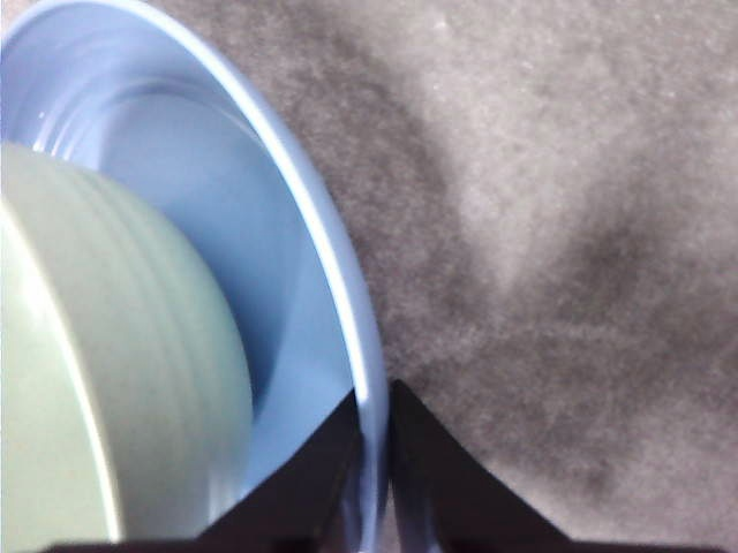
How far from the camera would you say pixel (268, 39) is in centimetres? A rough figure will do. 12 cm
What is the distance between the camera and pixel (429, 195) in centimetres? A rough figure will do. 11 cm
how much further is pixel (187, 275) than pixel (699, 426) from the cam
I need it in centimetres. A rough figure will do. 2 cm
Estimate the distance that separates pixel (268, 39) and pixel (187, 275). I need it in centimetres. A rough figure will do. 6 cm
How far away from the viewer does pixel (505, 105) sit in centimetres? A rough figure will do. 10 cm
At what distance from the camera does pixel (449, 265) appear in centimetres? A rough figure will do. 11 cm
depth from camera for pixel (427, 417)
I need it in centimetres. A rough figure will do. 10 cm
